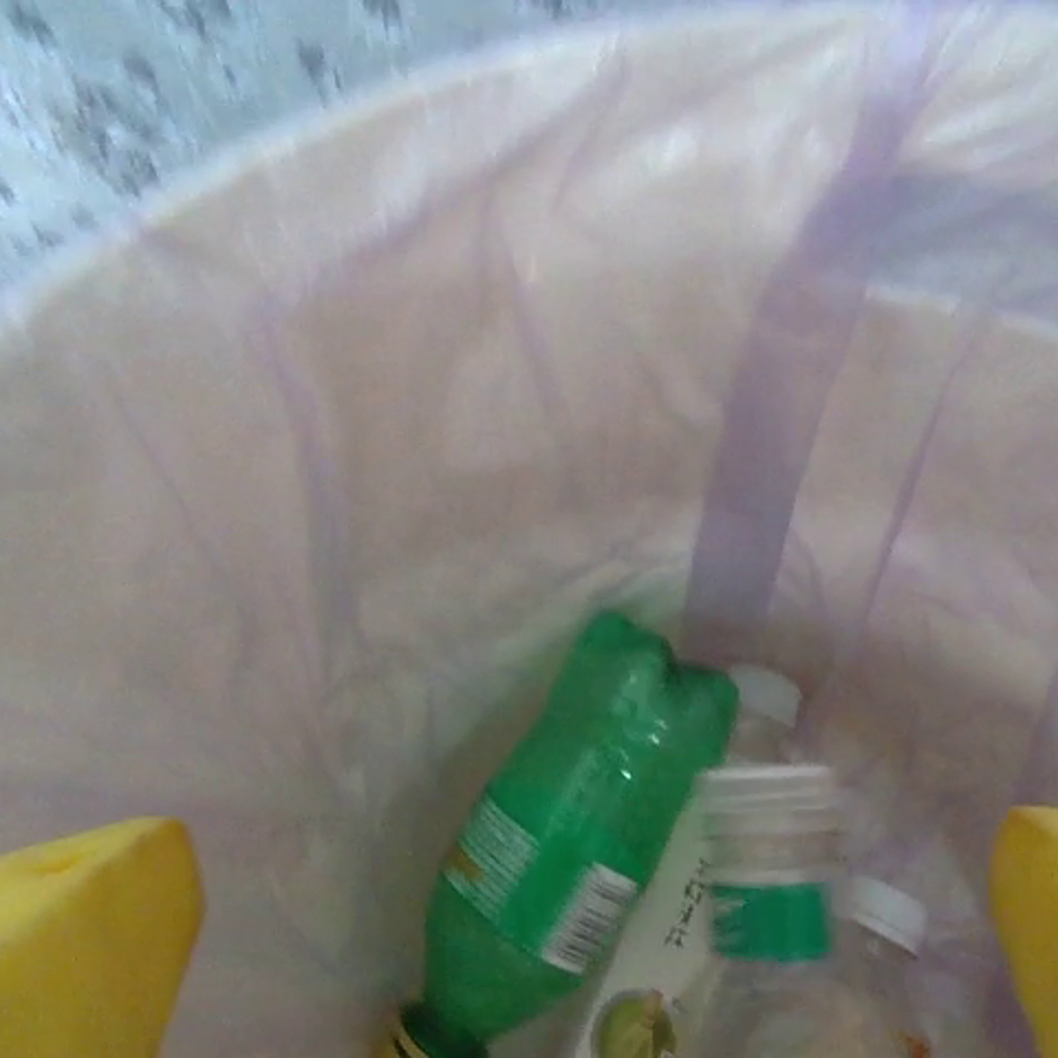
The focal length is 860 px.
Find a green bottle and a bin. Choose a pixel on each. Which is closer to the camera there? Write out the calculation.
Green bottle: pixel (565, 847), depth ≈ 25.2 cm
Bin: pixel (322, 441), depth ≈ 15.7 cm
Compare the depths: 15.7 < 25.2
Closer to the camera: bin
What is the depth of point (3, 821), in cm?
13.5
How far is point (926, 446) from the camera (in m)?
0.183
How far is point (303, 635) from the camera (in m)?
0.191
